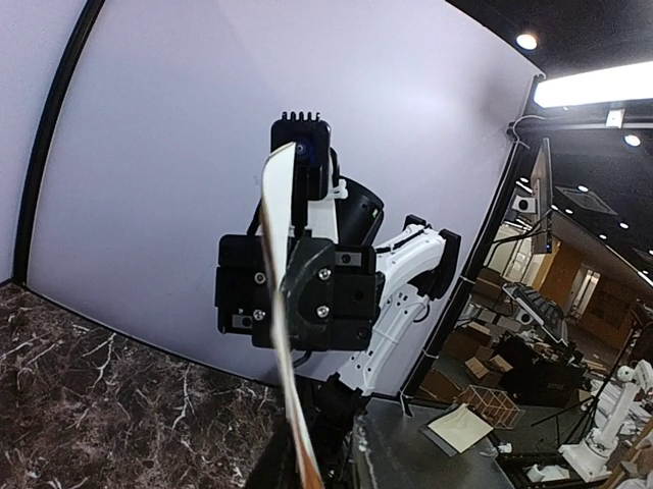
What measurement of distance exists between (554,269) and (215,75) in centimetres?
498.2

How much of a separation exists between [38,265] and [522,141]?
1180 mm

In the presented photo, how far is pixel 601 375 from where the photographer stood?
3.23 m

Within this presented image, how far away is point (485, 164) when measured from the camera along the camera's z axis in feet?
2.33

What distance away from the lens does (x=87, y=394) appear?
0.45m

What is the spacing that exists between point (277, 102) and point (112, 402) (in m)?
0.62

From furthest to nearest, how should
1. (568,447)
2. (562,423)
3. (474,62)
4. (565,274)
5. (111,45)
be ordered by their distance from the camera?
(565,274) > (562,423) > (568,447) > (474,62) > (111,45)

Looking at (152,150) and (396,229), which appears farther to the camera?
(396,229)

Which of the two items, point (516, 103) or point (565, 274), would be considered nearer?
point (516, 103)

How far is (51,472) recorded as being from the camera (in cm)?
28.6

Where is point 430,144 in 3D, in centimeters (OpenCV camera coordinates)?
(23.5, -21.3, 68.8)

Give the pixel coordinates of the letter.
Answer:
[278, 306]

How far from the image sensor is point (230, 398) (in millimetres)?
609

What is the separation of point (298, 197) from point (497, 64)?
2.361 feet

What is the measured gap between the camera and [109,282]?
687mm

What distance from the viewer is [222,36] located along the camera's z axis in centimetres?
59.6

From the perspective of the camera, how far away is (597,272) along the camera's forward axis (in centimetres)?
374.6

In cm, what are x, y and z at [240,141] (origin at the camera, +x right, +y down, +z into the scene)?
(-15.1, -20.4, 65.1)
